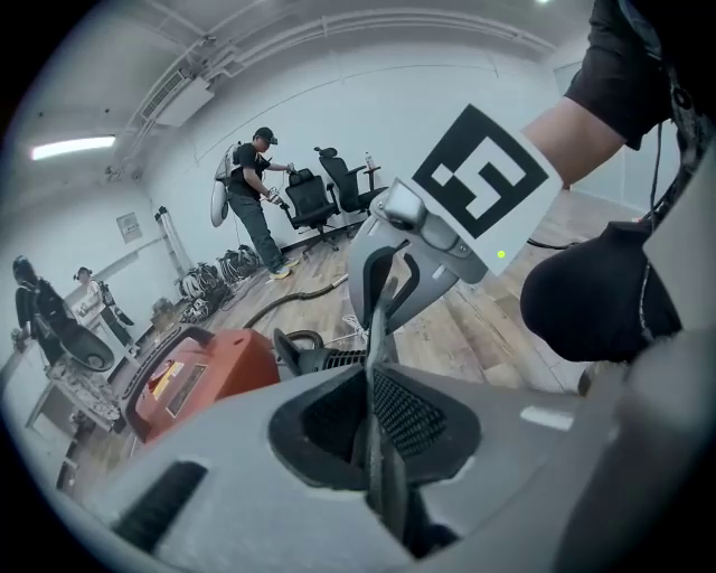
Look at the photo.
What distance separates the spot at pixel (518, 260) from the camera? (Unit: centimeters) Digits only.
76.7

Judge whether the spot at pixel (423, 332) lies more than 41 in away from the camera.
no

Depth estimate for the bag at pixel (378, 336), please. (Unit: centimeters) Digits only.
15.8

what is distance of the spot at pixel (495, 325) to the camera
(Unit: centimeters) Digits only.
52.0

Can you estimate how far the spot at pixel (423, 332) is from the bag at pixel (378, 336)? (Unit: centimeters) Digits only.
52.0

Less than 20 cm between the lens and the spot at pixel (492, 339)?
no

